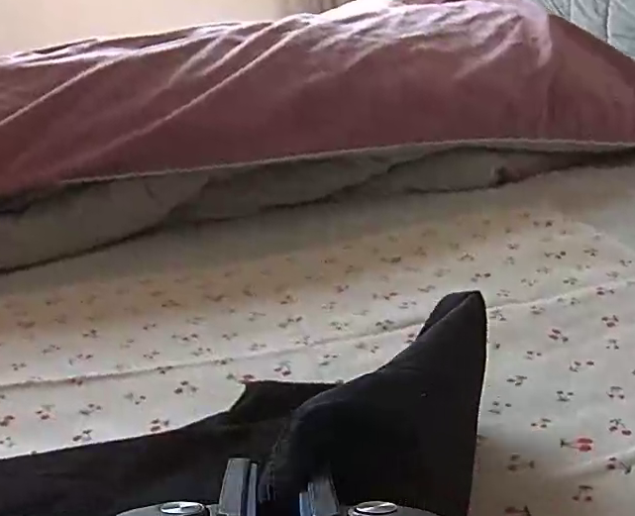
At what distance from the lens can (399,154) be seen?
2.551 feet

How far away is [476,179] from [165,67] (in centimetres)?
35.2

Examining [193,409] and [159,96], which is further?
[159,96]

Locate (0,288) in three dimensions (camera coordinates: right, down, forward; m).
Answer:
(-0.290, 0.026, 0.636)

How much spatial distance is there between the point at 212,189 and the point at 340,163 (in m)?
0.137

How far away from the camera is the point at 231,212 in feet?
2.528

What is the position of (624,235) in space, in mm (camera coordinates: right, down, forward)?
(276, -23, 627)

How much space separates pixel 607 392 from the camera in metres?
0.404

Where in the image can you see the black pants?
(394, 416)

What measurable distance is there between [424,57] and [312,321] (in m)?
0.395

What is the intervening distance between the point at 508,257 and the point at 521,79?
29.9 centimetres

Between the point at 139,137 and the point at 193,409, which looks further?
the point at 139,137

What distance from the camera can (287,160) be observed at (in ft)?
2.435

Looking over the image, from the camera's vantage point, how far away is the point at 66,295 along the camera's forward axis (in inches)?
24.18

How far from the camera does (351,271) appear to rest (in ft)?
2.015

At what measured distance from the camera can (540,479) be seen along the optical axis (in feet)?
1.099

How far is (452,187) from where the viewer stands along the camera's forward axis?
0.792 metres

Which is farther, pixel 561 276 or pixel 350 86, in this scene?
pixel 350 86
